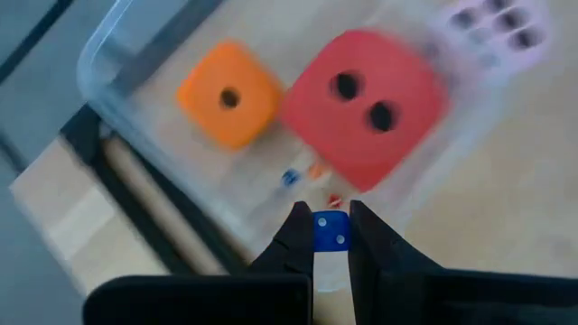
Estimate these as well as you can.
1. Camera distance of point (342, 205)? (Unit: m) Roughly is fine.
0.32
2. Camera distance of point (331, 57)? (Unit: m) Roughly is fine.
0.17
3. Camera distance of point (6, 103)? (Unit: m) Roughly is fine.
1.45
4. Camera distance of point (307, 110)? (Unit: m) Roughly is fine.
0.18
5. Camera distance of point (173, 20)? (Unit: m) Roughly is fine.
0.37
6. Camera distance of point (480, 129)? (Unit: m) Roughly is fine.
0.30
